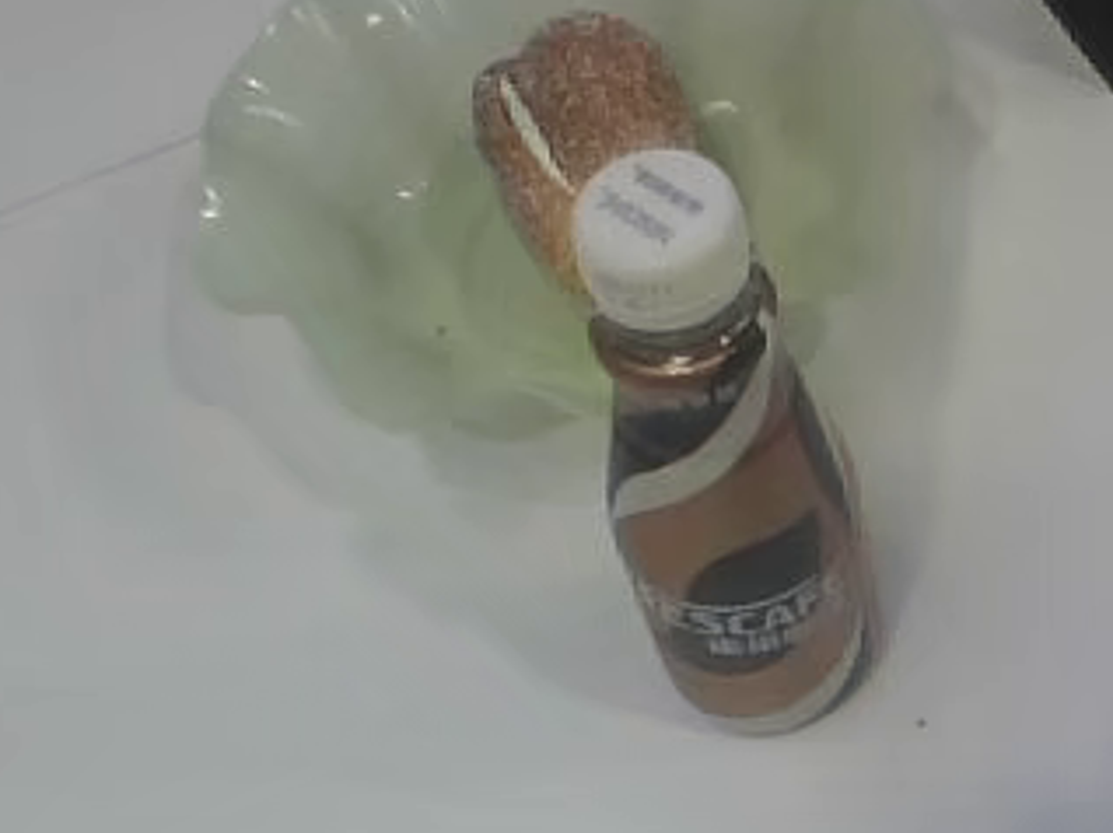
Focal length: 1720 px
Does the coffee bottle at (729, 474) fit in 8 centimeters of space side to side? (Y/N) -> Y
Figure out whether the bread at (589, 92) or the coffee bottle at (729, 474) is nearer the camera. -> coffee bottle
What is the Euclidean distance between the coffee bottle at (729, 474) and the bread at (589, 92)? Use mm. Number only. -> 174
